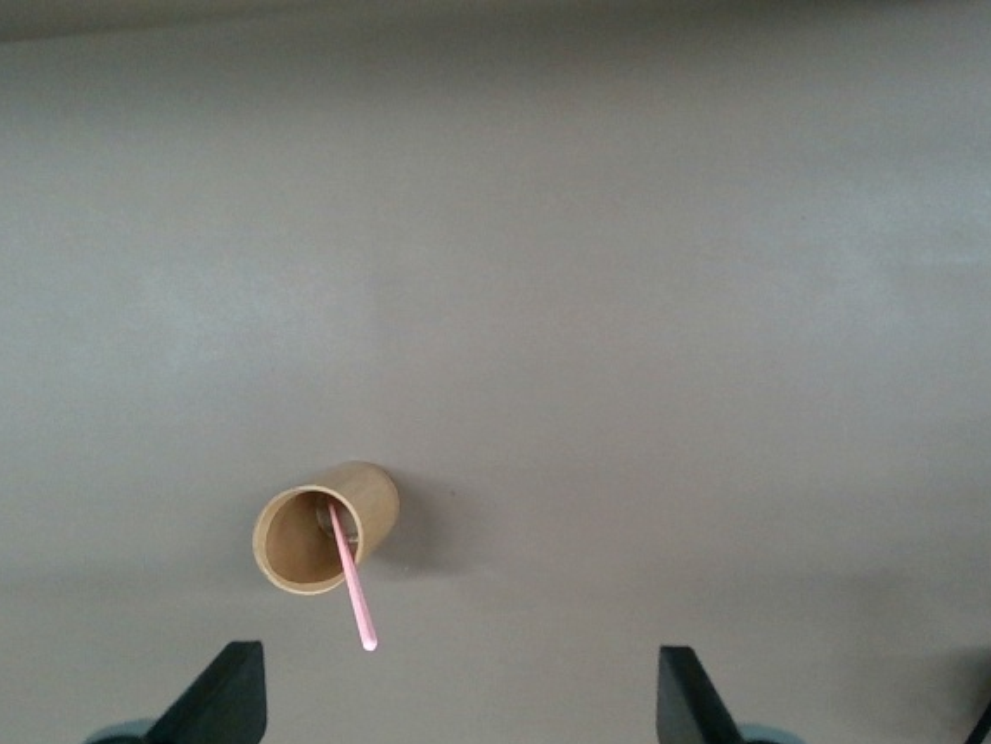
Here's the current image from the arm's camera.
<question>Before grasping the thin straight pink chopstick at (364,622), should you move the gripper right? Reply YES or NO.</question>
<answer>NO</answer>
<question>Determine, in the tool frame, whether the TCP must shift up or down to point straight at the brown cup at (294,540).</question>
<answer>down</answer>
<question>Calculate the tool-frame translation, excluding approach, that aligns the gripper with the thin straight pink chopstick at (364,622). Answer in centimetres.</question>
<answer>left by 8.1 centimetres / down by 9.9 centimetres</answer>
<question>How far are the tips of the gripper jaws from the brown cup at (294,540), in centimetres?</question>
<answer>approx. 41.1 centimetres</answer>
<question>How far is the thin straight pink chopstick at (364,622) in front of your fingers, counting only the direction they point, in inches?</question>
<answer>approx. 9.9 inches</answer>
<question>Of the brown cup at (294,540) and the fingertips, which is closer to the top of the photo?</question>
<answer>the brown cup at (294,540)</answer>
